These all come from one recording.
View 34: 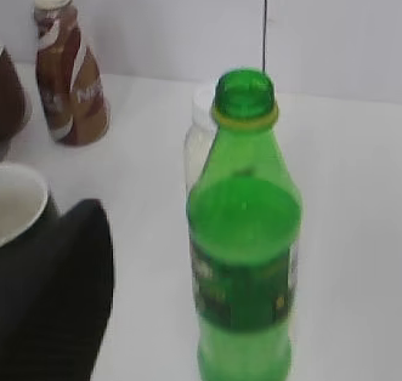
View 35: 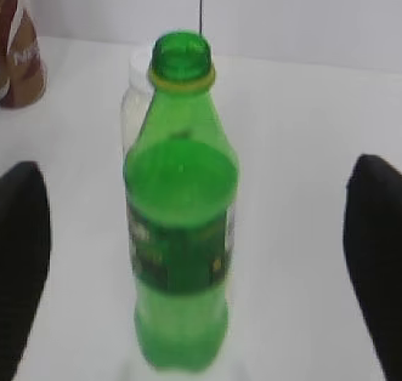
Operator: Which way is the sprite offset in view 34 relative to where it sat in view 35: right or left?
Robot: right
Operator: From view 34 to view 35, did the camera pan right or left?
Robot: right
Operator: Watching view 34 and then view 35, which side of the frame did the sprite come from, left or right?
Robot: right
